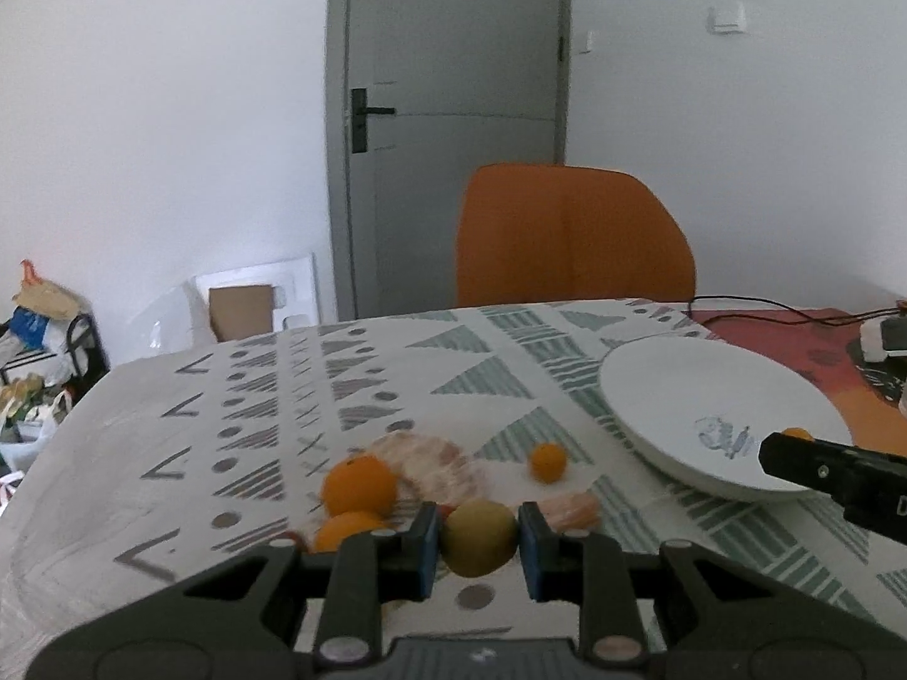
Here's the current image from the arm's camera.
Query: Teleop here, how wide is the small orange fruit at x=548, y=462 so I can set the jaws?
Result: Around 1.0 inches
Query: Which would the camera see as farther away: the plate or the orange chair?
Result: The orange chair
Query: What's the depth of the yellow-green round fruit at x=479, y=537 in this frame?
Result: Around 5.2 inches
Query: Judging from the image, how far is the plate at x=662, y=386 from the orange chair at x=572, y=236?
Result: Around 21.2 inches
